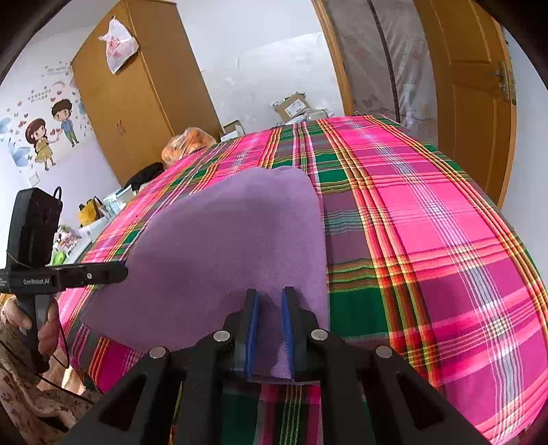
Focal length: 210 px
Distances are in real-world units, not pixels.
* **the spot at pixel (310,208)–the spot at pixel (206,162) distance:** 43.4 cm
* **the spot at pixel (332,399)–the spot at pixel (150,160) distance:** 151.9 cm
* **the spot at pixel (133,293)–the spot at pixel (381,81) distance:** 187.0 cm
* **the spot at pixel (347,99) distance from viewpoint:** 111.1 cm
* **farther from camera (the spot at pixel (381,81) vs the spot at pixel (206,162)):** the spot at pixel (381,81)
